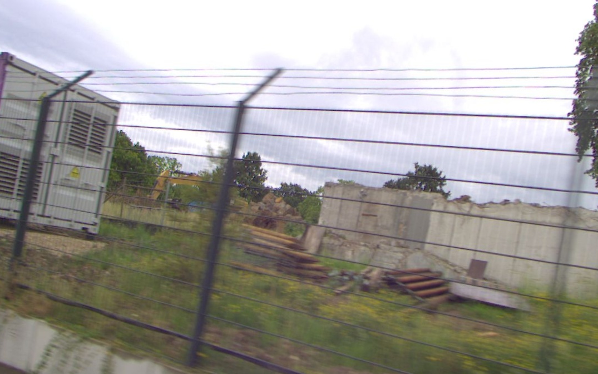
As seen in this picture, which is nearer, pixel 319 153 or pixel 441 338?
pixel 319 153

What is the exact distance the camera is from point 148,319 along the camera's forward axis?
5807mm

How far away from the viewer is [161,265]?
778 centimetres

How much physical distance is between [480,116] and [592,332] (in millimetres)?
2952

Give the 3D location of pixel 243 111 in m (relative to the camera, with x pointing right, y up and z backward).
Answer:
(-0.43, 0.56, -4.40)

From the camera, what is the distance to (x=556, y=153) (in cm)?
316

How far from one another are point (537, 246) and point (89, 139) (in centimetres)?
1328

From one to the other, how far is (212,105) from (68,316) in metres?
2.47

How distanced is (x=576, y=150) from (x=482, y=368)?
7.85 feet

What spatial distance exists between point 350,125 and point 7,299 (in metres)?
3.95

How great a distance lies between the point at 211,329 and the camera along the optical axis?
5536 millimetres

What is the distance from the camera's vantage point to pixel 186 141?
4.71m

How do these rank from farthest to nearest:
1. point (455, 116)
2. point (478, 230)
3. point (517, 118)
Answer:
point (478, 230) → point (455, 116) → point (517, 118)

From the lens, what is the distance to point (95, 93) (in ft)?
35.5

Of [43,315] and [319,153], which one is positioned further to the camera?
[43,315]

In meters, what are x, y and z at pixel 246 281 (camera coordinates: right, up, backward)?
(-0.71, -1.25, -7.41)

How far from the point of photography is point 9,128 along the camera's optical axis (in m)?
9.42

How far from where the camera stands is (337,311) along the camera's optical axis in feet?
19.9

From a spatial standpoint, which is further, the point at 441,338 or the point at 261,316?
the point at 261,316

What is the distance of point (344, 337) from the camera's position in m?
5.32

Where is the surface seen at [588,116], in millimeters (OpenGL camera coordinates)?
(1616, 375, -3087)

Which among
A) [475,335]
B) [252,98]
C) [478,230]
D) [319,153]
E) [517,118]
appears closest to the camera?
[517,118]

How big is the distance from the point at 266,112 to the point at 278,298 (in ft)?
11.1
